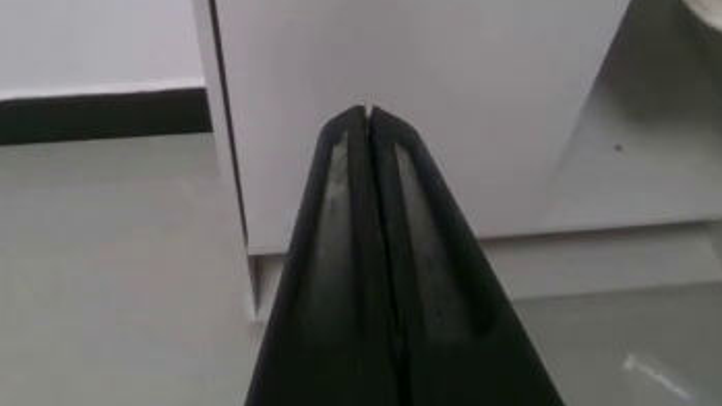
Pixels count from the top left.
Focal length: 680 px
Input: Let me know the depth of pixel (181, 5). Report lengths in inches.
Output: approx. 21.2 inches
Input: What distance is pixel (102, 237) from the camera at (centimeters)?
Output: approx. 58.2 centimeters
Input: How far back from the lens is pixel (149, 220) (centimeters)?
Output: approx. 59.3 centimeters
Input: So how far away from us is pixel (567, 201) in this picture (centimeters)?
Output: approx. 50.2 centimeters
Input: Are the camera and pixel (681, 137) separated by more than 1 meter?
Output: no
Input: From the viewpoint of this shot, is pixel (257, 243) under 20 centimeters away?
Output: no
